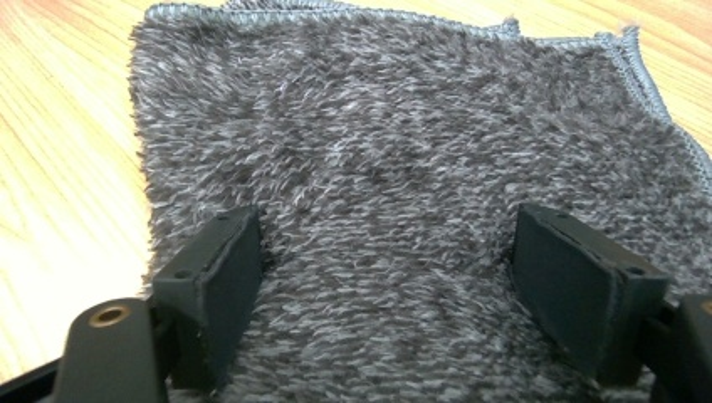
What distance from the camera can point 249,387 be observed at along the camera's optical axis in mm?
78

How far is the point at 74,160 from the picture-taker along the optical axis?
12.6cm

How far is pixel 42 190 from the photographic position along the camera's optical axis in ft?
0.39

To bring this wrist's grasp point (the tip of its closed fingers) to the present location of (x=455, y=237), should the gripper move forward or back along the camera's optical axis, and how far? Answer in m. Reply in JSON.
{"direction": "back", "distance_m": 0.018}

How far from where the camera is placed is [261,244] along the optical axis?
0.09 meters

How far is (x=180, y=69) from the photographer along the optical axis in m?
0.12

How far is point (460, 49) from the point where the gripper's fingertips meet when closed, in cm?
7.5

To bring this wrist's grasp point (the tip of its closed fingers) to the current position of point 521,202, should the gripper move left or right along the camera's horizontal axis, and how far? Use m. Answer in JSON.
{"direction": "right", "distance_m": 0.036}

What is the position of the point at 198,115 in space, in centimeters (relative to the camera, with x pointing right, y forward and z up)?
(-4.9, 11.4, 2.7)

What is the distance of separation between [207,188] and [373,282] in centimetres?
5.1

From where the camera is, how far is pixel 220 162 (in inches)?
4.02

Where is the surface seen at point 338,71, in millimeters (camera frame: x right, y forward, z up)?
(-6, 126, 45)

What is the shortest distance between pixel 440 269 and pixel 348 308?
0.081 ft

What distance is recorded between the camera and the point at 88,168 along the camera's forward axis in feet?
0.41

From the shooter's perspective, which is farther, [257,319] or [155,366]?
[257,319]

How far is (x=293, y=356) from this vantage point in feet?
0.27

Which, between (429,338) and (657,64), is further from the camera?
(657,64)

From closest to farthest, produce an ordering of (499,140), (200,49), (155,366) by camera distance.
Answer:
(155,366)
(499,140)
(200,49)

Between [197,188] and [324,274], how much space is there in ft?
0.14

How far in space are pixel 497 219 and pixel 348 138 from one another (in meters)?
0.05

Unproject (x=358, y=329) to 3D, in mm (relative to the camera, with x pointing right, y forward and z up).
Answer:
(1, 83, -29)

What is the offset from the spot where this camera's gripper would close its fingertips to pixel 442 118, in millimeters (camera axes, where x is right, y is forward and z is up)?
(19, 3, 33)

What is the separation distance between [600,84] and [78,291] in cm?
18.5

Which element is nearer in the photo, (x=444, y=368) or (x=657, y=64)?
(x=444, y=368)

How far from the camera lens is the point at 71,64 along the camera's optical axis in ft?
0.49

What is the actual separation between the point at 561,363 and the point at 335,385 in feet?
0.17

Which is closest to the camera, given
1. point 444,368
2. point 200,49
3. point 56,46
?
point 444,368
